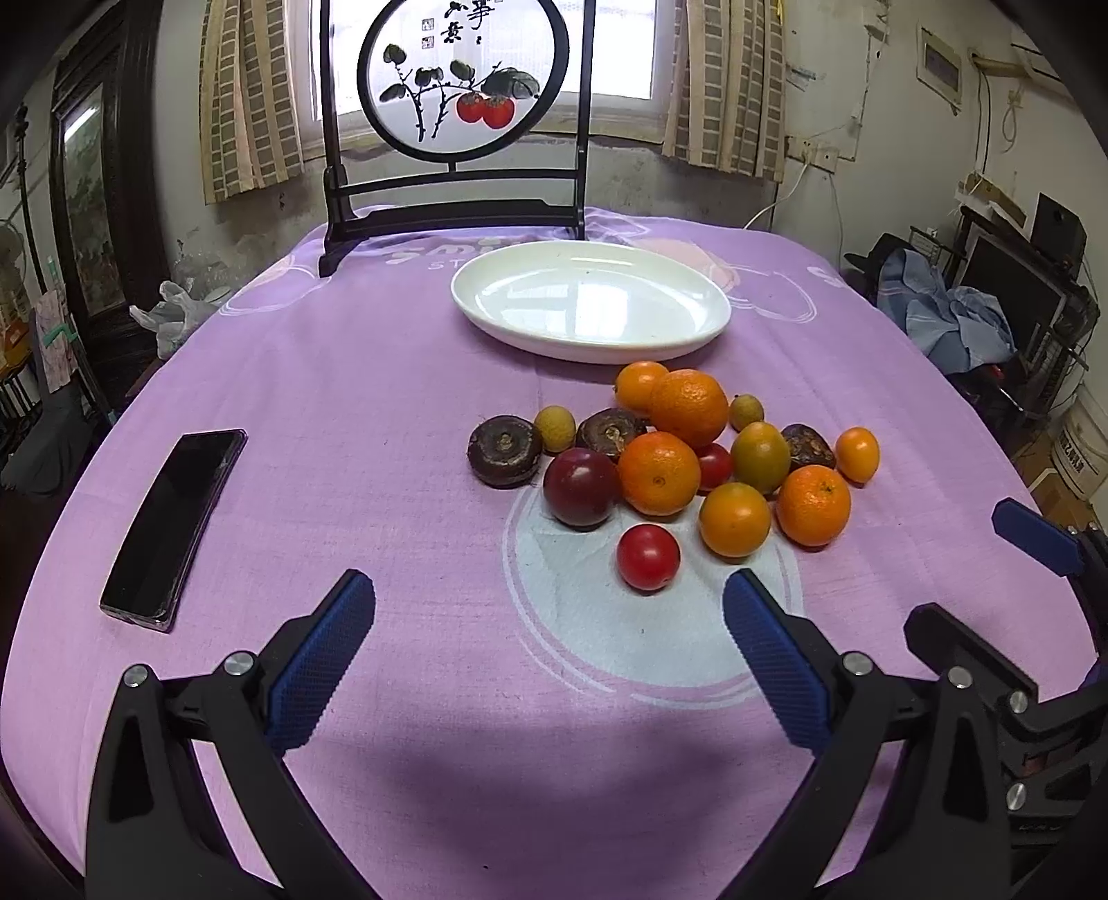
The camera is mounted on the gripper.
breadth of the red cherry tomato @ 647,557:
1.2 inches
breadth of the dark plum @ 579,486:
1.5 inches
depth to the framed round persimmon painting @ 454,124:
16.4 inches
camera-to-dark plum @ 579,486 distance:
7.9 inches
